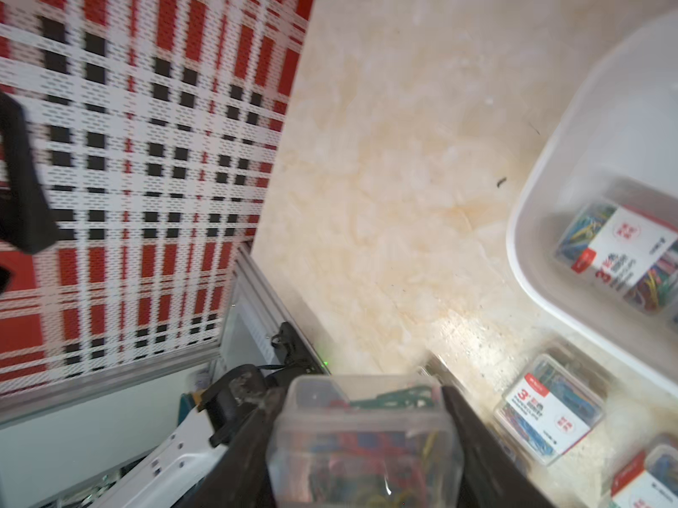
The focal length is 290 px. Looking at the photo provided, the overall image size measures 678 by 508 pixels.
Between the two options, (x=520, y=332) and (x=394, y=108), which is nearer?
(x=520, y=332)

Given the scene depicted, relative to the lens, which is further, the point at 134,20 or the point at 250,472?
the point at 134,20

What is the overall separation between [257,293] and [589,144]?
54.7cm

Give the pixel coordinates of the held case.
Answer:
(364, 453)

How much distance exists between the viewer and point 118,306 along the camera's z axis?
0.561 meters

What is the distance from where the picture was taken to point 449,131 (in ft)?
0.919

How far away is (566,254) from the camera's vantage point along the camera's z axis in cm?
19.5

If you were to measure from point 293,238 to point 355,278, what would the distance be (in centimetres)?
15.5

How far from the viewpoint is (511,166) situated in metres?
0.240

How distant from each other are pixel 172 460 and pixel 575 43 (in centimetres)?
54.2

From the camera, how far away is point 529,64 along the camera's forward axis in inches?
8.87

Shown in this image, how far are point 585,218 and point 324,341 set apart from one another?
0.357m

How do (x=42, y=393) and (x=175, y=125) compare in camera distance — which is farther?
(x=42, y=393)

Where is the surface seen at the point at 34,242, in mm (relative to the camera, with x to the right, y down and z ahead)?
(-172, -6, 176)

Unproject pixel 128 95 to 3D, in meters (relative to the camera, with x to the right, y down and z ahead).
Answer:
(-0.285, -0.201, 0.407)

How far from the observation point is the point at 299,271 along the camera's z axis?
0.487 metres

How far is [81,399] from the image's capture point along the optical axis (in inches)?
23.49

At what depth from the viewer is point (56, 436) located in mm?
650
